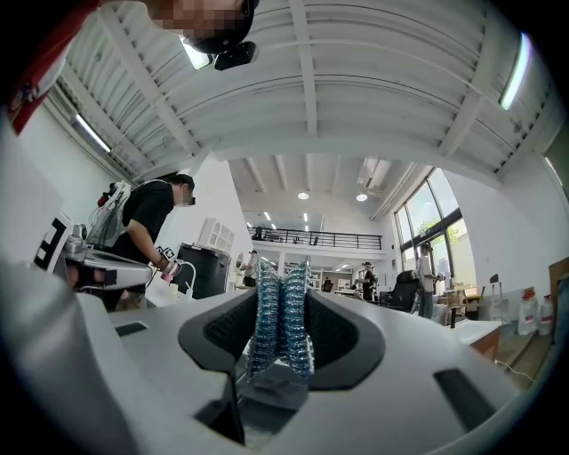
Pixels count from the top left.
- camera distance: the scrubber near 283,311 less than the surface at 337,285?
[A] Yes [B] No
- A
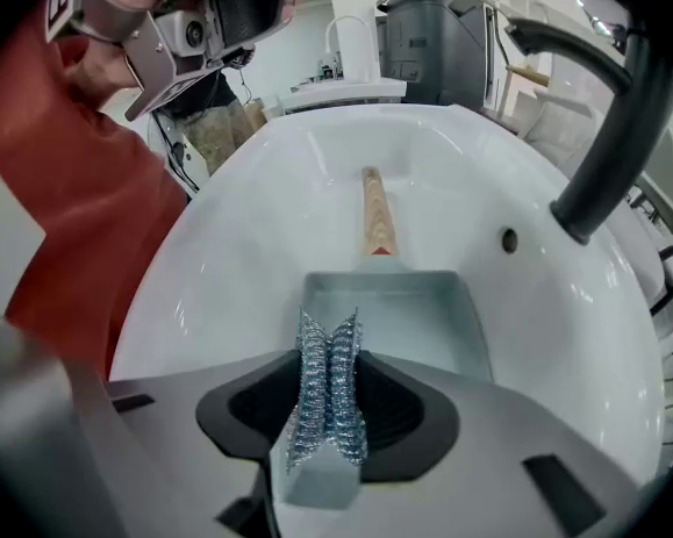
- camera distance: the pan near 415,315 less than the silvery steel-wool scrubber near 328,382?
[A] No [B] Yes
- A
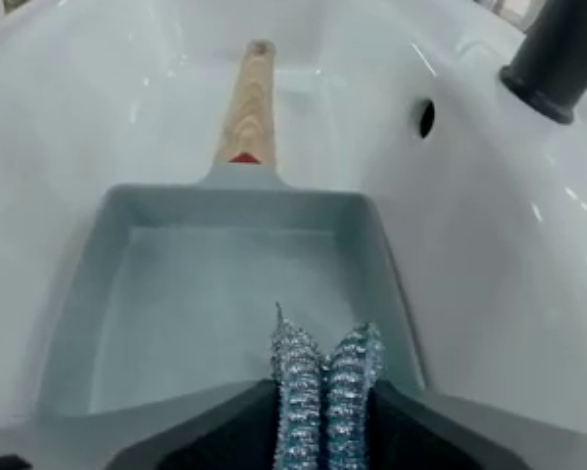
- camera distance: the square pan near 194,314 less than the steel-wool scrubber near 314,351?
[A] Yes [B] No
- B
